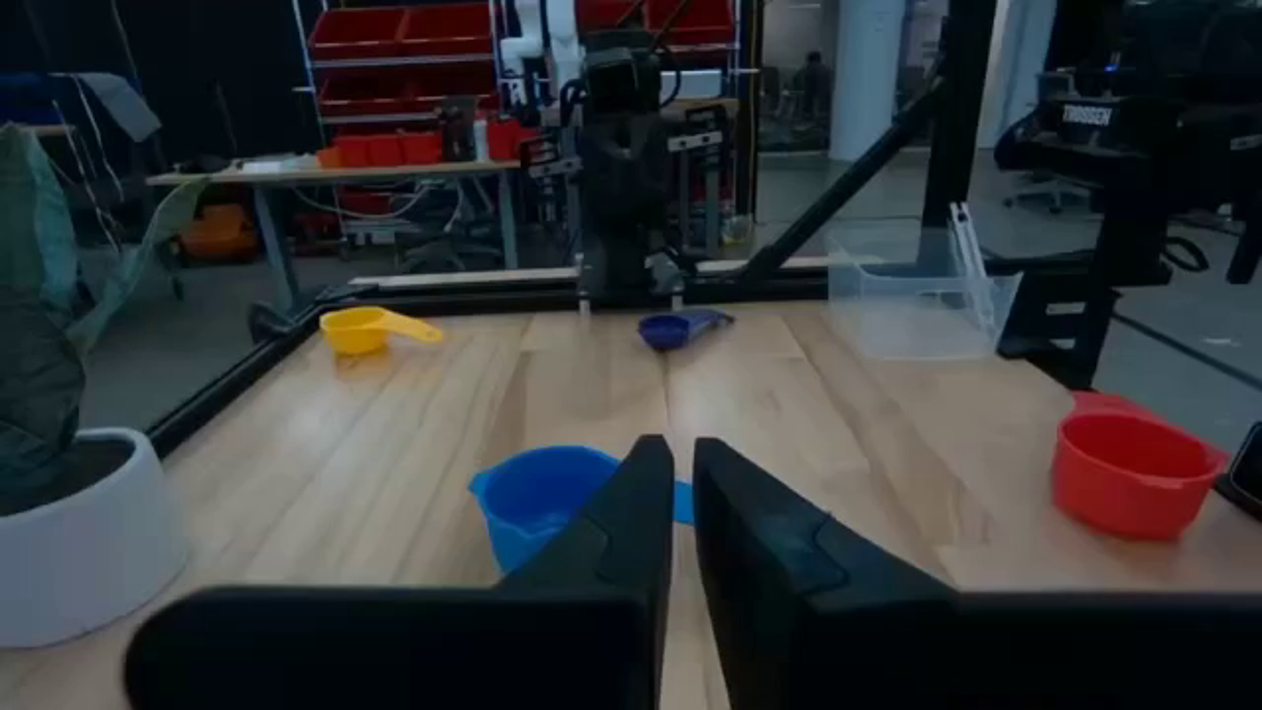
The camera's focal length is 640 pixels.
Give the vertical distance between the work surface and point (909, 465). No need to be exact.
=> ~0 centimetres.
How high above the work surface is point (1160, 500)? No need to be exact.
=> ~3 centimetres.
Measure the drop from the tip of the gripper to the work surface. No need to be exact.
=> ~19 centimetres.
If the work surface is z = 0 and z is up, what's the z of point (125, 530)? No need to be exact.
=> ~5 centimetres.
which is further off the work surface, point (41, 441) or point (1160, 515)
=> Point (41, 441).
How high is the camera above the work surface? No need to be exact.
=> ~26 centimetres.
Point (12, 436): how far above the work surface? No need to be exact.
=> ~10 centimetres.
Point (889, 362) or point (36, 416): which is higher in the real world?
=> Point (36, 416).
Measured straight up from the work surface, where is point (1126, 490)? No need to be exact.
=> ~4 centimetres.
